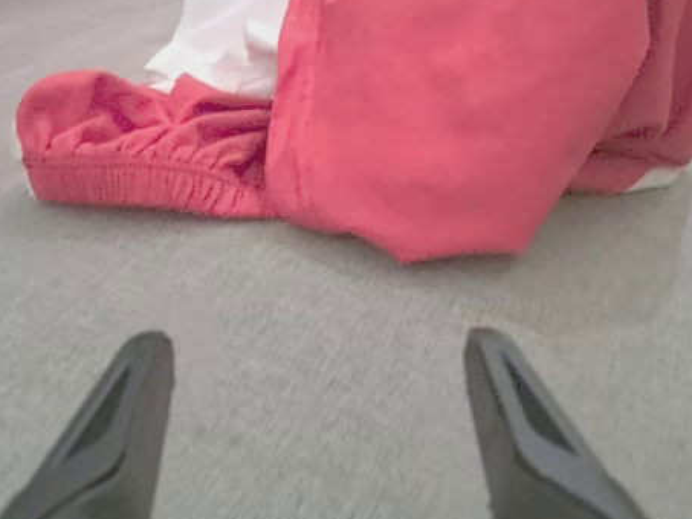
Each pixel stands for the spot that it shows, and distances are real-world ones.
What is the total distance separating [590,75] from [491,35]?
3.9cm

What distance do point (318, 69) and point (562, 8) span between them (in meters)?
0.09

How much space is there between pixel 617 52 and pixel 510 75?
33 mm

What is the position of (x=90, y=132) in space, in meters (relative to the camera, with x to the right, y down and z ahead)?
(-0.095, -0.047, 0.277)

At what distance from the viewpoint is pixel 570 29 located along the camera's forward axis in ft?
0.79

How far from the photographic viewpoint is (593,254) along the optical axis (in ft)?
0.92

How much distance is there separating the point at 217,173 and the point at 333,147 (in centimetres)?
4.4

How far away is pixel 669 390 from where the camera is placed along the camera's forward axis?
225mm

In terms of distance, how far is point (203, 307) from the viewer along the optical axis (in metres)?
0.24

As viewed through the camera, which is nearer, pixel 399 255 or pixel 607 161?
pixel 399 255

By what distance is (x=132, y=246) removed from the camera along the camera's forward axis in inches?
10.21

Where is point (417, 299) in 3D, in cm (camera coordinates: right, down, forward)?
(2.4, 1.4, 24.7)

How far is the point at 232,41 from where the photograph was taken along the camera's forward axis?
35.2cm

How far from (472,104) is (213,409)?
0.13 metres

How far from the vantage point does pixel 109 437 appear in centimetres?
8.4

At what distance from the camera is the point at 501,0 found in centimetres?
26.5

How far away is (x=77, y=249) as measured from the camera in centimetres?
25.6

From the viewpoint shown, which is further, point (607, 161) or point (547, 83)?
point (607, 161)

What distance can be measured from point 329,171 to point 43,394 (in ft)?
0.40

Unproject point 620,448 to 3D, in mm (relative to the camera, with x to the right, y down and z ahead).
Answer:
(75, 52, 205)
